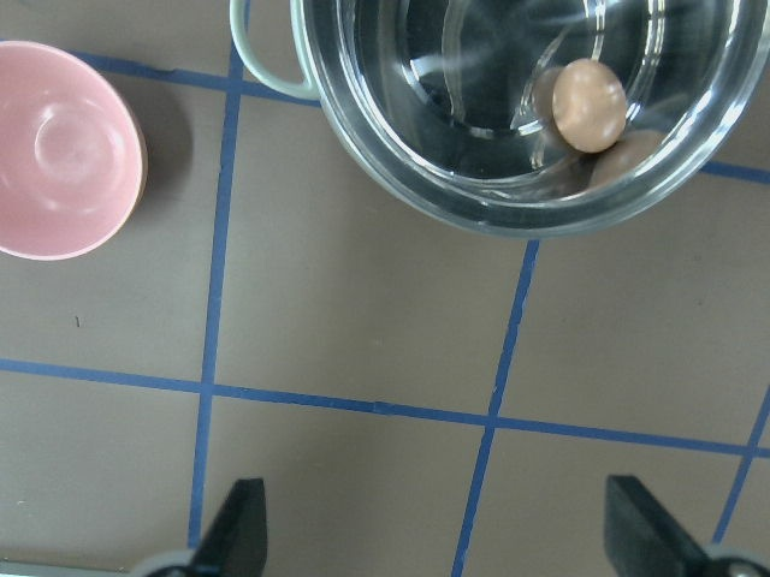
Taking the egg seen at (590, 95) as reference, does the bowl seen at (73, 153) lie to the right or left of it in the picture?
left
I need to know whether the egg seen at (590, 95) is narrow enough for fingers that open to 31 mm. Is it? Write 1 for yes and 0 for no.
0
